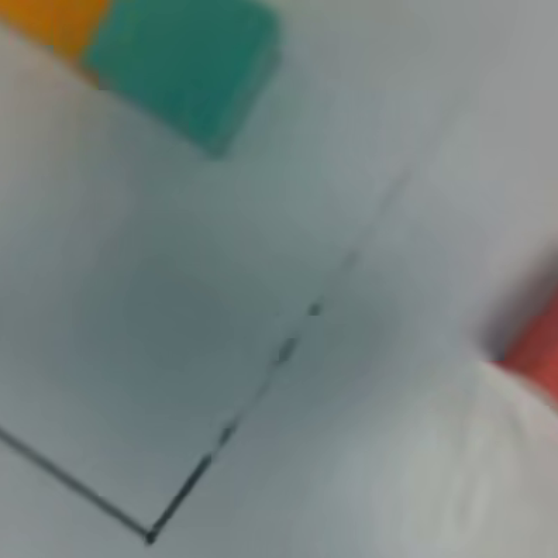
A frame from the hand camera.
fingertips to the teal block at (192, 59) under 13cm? no
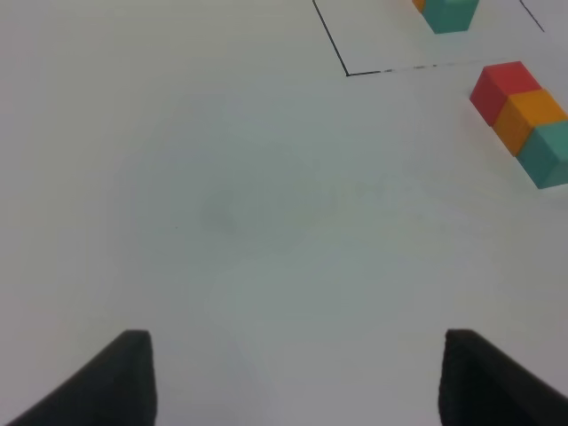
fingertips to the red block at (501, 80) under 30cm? no
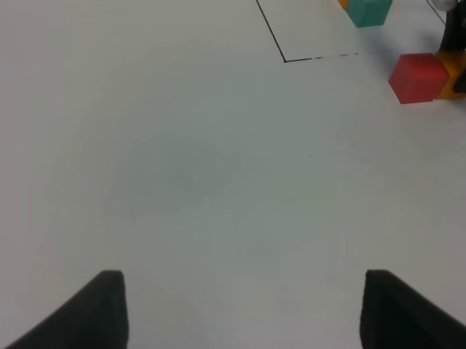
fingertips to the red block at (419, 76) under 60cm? yes
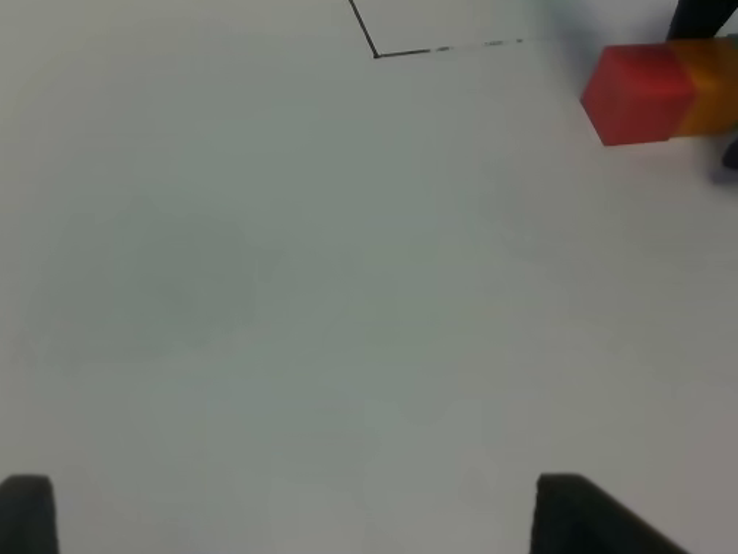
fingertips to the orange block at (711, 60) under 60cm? yes
